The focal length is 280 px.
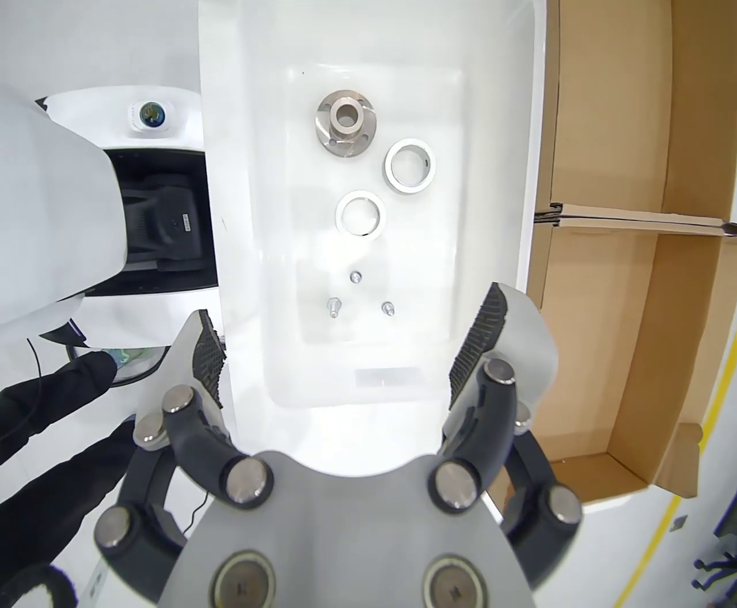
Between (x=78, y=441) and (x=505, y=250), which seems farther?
(x=78, y=441)

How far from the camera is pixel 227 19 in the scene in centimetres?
23.3

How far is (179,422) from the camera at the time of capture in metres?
0.07

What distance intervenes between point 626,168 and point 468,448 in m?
0.39

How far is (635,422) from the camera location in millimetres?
326

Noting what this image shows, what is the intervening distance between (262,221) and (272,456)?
24.7 centimetres

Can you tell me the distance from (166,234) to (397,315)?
0.62 metres

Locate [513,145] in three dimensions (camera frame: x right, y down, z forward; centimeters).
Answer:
(15.2, -14.3, 25.9)

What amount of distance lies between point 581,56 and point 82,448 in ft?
5.78

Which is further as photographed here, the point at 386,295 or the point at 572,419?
the point at 572,419

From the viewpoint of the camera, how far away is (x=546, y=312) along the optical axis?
308 millimetres

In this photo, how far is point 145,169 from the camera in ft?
1.92

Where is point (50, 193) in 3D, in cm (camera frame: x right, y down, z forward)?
(-25.2, -8.2, 21.2)

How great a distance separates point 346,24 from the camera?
24.0cm

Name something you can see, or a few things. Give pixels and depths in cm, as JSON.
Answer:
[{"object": "flanged hub", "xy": [345, 122], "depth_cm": 24.6}]

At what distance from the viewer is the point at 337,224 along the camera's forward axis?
0.871 feet

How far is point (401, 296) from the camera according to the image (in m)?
0.30

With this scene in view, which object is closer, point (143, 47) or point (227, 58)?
point (227, 58)
